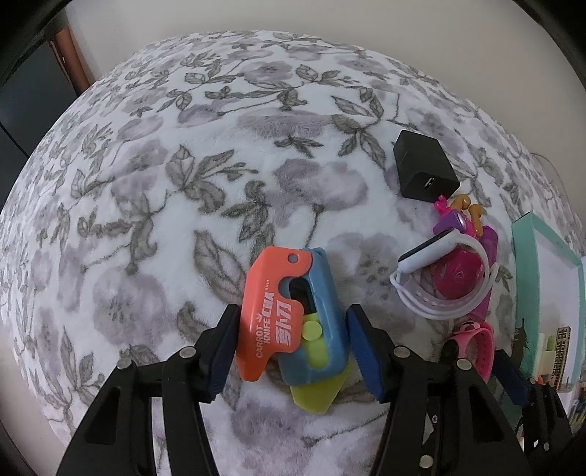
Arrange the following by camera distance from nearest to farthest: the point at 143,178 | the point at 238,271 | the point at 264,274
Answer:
the point at 264,274 < the point at 238,271 < the point at 143,178

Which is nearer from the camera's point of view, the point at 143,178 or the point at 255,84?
the point at 143,178

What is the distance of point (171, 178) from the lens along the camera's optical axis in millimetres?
152

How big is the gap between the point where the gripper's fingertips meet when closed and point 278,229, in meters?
0.051

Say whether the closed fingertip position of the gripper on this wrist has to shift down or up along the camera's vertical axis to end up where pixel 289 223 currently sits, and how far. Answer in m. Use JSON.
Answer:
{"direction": "up", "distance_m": 0.053}

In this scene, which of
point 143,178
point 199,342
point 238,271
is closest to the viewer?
point 199,342

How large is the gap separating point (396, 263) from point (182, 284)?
5.40 inches

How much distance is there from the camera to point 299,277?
0.113 meters

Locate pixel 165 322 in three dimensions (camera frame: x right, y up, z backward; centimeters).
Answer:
(-7.9, -4.4, -11.9)

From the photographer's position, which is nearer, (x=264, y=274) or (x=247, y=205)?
(x=264, y=274)

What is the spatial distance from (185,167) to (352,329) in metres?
0.164

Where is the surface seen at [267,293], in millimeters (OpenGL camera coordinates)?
(-12, -20, -107)

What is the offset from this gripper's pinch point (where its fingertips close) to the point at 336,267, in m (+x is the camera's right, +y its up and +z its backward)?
(0.027, 0.025, -0.003)

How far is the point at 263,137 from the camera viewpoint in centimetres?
16.6

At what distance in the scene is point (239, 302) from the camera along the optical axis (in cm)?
12.5

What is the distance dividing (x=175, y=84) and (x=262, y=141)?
193 millimetres

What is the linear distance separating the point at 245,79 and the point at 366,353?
11.19 inches

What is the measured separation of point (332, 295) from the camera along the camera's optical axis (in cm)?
10.9

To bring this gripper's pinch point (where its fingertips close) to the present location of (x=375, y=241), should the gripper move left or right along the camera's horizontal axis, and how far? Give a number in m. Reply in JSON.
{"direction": "right", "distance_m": 0.055}

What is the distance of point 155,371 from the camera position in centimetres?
6.6

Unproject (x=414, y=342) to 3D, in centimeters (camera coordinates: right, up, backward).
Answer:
(7.7, -5.7, -11.9)

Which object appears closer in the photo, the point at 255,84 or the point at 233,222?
the point at 233,222

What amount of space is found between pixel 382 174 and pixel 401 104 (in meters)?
0.125

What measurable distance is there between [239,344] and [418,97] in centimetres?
32.6

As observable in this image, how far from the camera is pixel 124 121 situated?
0.610ft

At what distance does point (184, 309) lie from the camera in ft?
0.402

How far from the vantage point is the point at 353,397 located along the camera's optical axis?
109 mm
